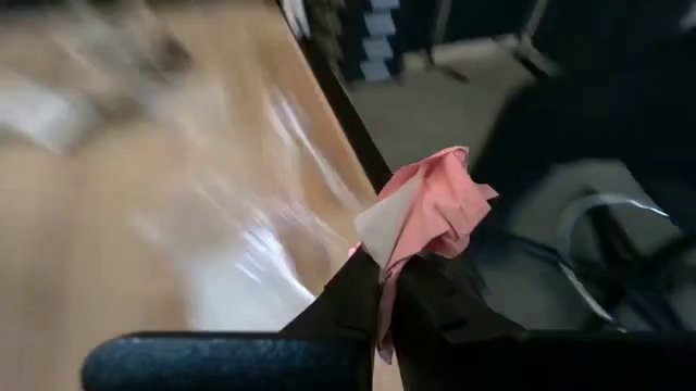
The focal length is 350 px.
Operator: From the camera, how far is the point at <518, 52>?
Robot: 189.8 cm
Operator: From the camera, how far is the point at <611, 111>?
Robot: 63.8 cm
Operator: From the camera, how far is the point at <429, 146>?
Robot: 143.4 cm
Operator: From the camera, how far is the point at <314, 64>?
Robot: 39.3 cm
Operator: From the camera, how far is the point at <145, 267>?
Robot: 23.9 cm
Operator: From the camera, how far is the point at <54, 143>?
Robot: 30.2 cm
